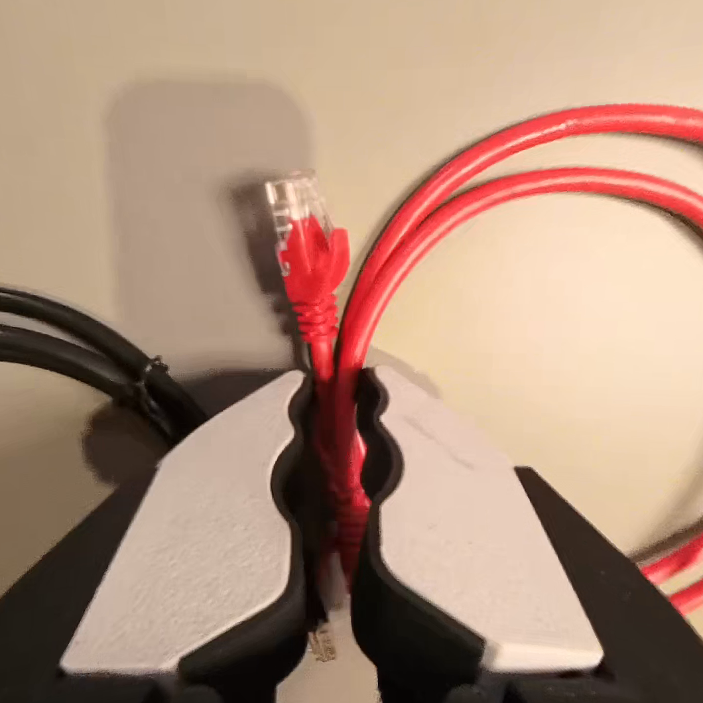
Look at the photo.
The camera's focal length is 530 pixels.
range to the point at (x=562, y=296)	15 centimetres.
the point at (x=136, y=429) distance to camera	14 centimetres.
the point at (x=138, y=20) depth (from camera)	13 centimetres.
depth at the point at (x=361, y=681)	16 centimetres.
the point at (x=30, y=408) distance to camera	14 centimetres.
